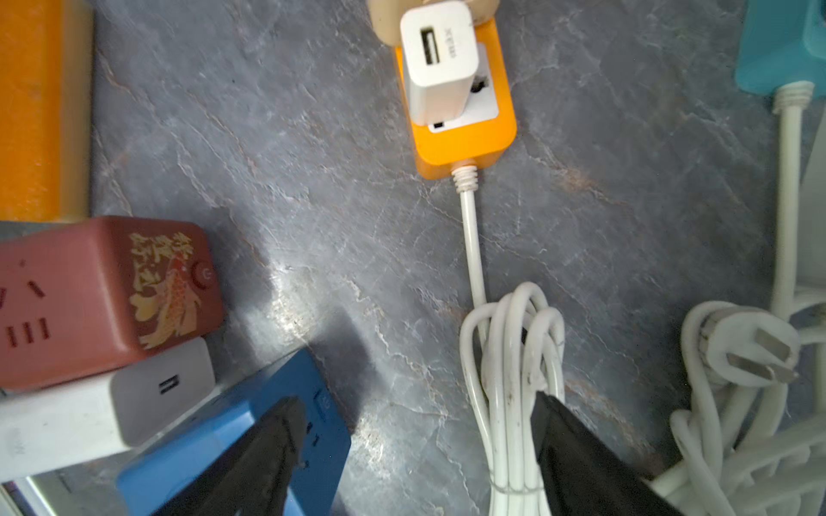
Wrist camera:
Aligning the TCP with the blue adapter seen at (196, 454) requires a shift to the left.
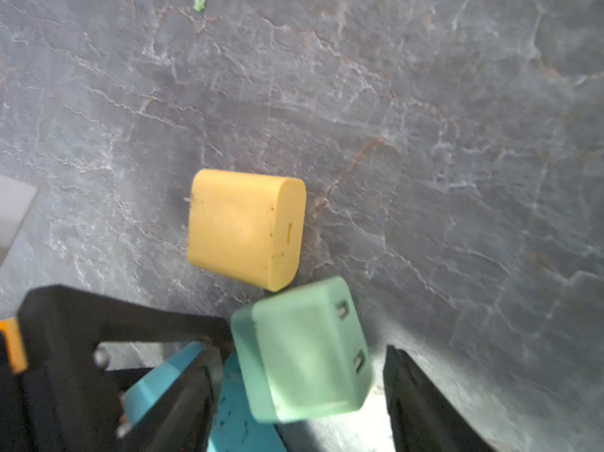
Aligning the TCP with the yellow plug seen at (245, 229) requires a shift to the left.
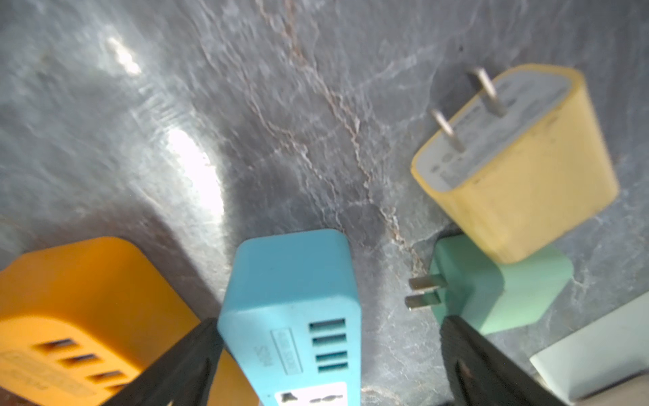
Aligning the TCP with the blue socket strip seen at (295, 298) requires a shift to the left.
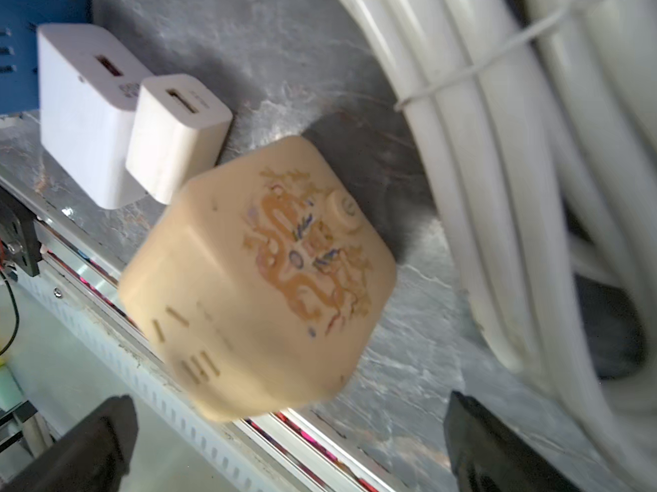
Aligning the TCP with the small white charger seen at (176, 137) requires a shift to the left.
